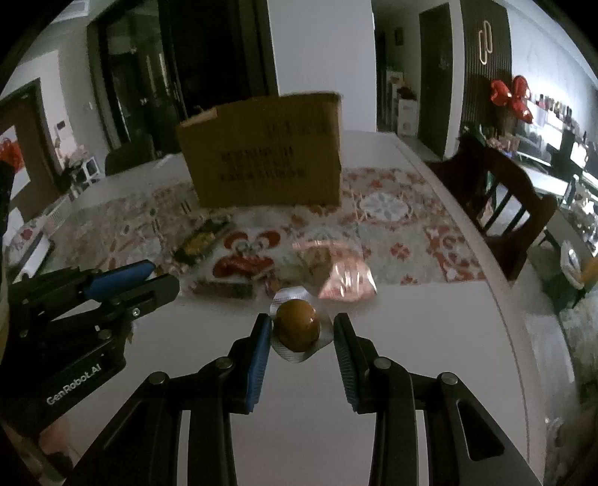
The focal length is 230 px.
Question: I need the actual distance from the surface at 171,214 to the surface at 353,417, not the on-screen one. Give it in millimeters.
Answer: 409 mm

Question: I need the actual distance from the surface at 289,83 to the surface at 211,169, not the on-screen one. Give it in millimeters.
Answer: 1192 mm

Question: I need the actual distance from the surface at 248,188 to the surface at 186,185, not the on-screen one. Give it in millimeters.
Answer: 235 mm

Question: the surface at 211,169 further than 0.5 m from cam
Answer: no

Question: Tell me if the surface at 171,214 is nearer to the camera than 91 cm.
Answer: yes

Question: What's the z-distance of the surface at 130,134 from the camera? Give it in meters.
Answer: 1.369 m

